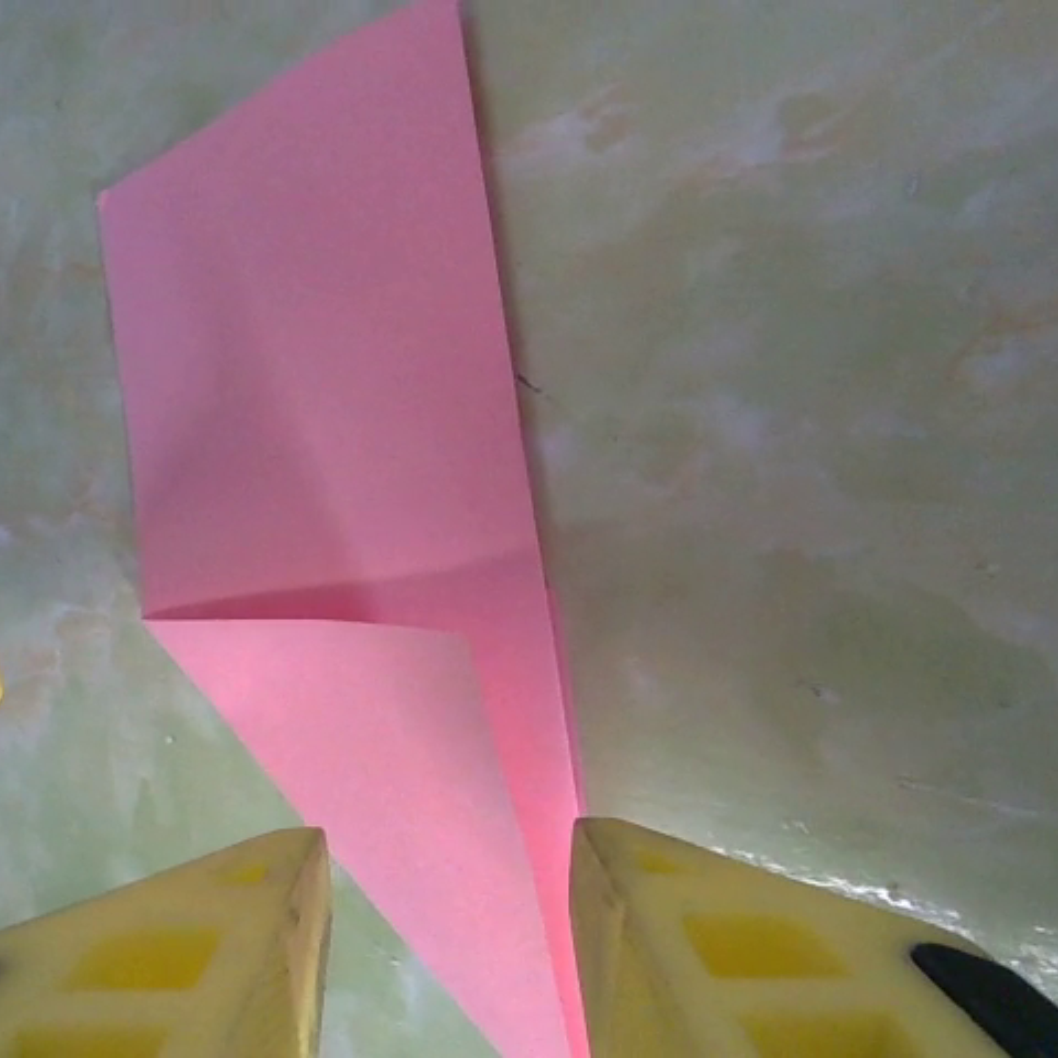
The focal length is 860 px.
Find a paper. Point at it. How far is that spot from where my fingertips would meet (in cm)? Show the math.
Where the fingertips would meet: at (449, 866), depth ≈ 9.3 cm
Paper: at (342, 574), depth ≈ 16.3 cm
Forward = object depth - fingertip depth = 16.3 - 9.3 = 7.0 cm
Right of the fingertips ≈ -1.9 cm
Down from the fingertips ≈ -2.8 cm
Total distance = √(forward² + right² + down²) = √(7.0² + (-1.9)² + (-2.8)²) = 7.8 cm
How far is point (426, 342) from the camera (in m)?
0.15
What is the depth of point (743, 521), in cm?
12.5
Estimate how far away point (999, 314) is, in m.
0.11
